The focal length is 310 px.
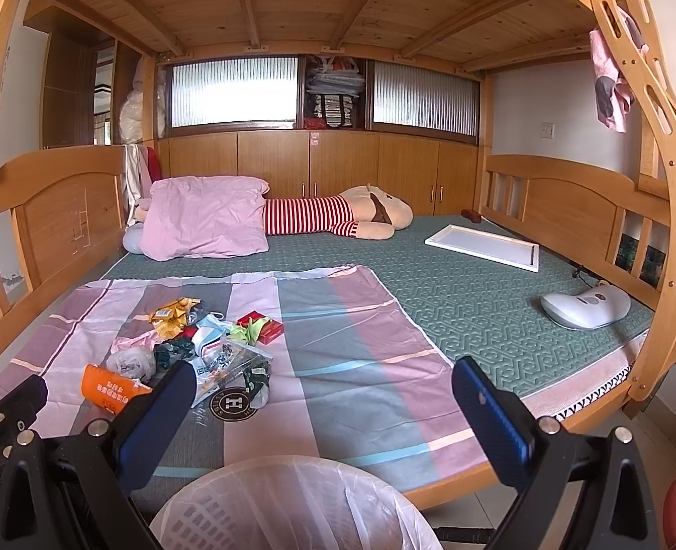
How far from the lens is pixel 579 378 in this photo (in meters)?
0.474

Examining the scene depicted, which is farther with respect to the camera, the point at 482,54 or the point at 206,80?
the point at 206,80

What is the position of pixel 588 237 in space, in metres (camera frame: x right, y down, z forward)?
(1.061, -0.155, 0.976)

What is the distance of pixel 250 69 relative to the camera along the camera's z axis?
134.6 centimetres

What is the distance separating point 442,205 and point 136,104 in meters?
1.872

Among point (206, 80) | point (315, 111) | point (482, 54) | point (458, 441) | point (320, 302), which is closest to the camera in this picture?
point (458, 441)

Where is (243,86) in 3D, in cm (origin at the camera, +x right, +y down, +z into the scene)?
(-50.2, -101.2, 138.3)

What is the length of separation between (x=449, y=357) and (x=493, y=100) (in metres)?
1.724

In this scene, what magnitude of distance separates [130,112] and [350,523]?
1887 millimetres

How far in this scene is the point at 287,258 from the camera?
3.399 feet

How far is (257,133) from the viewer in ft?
4.729

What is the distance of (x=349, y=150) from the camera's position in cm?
156.7

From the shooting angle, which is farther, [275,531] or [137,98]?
[137,98]

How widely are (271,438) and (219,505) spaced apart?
0.140m

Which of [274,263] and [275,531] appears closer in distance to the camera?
[275,531]

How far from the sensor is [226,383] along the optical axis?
480 millimetres

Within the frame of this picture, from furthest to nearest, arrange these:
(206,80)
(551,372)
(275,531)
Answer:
(206,80) → (551,372) → (275,531)

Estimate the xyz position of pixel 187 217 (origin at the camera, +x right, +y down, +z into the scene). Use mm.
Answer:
(-562, -215, 1049)

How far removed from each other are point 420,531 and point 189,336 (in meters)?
0.471

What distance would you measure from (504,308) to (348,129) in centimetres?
127.2

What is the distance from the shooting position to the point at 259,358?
18.24 inches

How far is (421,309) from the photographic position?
0.747 metres

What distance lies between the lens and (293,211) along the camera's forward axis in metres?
1.285
